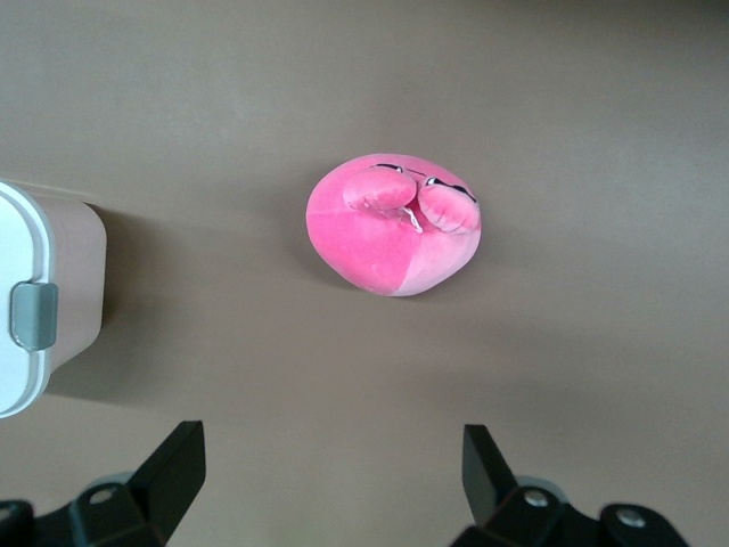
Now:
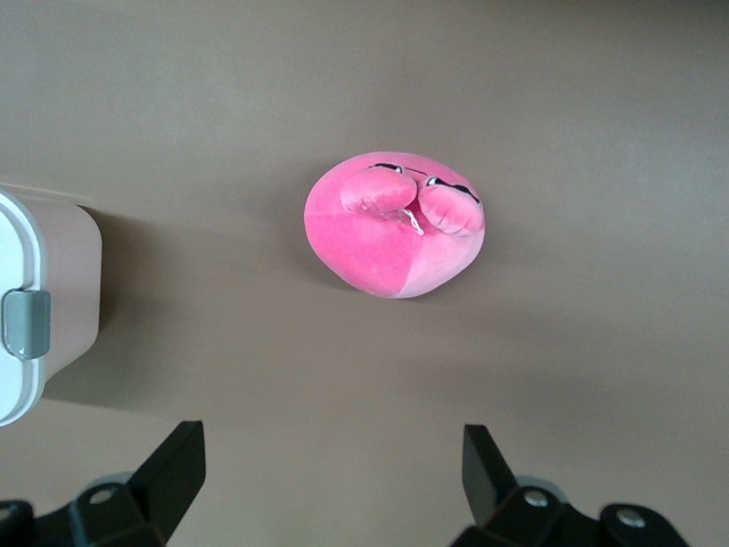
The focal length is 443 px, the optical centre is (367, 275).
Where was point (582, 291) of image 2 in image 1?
[575, 291]
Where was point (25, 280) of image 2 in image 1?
[34, 273]
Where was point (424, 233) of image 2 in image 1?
[423, 231]
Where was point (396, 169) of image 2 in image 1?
[397, 169]
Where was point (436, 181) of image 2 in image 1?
[435, 181]
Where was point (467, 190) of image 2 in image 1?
[464, 191]
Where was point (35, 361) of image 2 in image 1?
[42, 353]
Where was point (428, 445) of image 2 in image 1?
[424, 441]
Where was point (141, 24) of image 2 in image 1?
[150, 28]
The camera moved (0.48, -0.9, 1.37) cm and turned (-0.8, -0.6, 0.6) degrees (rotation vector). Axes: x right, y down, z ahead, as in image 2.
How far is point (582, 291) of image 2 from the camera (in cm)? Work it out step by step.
In image 1: (575, 291)
Lens distortion: small
With the camera's turn undone = (575, 291) rotated by (0.8, 0.6, -0.6) degrees = (581, 283)
Parallax in y = 283 − 291 = -8 px, too small to triangulate
Depth by eye ≈ 53.3 cm
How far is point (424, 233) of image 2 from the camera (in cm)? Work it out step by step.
In image 1: (423, 231)
Lens distortion: small
With the camera's turn undone = (423, 231) rotated by (0.8, 0.6, -0.6) degrees = (427, 224)
Parallax in y = 224 − 233 = -9 px, too small to triangulate
Depth by eye ≈ 37.0 cm
